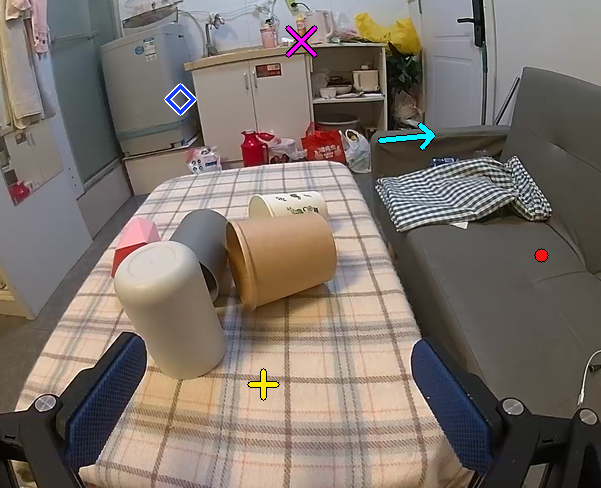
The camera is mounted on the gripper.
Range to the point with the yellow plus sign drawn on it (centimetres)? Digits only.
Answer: 23.6
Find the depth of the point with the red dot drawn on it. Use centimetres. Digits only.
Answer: 63.0
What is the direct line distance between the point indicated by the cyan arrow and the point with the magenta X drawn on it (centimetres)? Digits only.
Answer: 127.8
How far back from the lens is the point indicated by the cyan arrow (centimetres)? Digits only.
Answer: 100.9
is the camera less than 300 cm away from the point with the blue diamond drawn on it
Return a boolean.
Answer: True
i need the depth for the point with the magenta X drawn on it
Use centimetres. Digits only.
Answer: 176.5
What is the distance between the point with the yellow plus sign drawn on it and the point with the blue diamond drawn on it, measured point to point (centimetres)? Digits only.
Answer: 194.0
